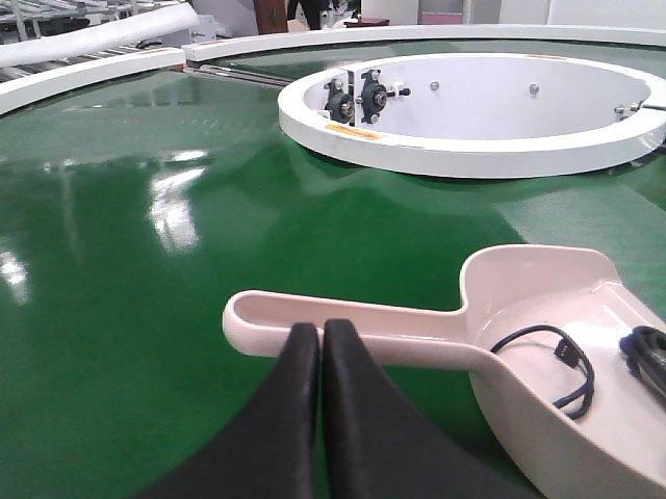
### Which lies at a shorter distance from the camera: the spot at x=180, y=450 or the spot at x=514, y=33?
The spot at x=180, y=450

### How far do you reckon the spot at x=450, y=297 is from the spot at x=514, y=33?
1362 millimetres

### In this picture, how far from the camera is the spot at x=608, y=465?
198 millimetres

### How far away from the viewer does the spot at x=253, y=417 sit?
76 millimetres

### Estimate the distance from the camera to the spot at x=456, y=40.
1542 millimetres

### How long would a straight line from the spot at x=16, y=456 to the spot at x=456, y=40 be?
1546 millimetres

